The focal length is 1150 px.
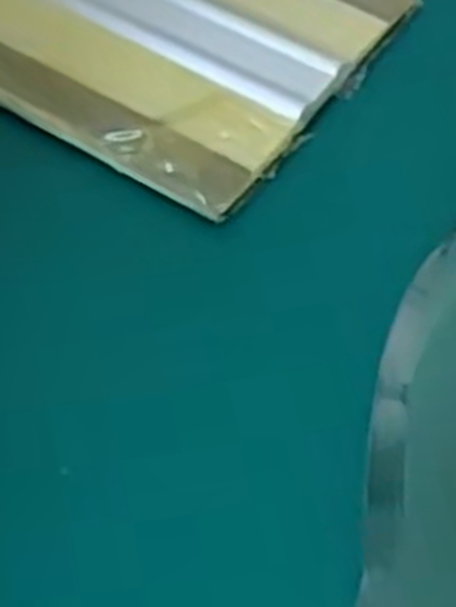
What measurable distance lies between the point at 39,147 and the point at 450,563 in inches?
4.31

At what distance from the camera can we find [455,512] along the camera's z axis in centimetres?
17.5

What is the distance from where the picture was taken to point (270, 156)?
0.22m

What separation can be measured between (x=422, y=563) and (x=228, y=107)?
9.4cm

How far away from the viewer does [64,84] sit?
0.23m

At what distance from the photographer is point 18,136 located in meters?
0.23

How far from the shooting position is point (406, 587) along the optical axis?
0.563 ft

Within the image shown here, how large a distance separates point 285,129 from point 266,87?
0.038 feet

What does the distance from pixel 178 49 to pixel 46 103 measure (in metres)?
0.03

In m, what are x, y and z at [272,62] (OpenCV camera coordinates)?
(0.009, -0.049, 0.230)

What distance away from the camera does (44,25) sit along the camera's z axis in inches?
9.46

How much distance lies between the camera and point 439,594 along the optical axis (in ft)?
0.56

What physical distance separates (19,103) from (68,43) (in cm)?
2.0

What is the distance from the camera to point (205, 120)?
22.2cm

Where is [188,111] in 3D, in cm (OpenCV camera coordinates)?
(-0.8, -3.7, 22.2)

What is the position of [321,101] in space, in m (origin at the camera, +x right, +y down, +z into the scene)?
(0.018, -0.040, 0.224)

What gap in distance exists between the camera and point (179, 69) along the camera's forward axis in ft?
0.75
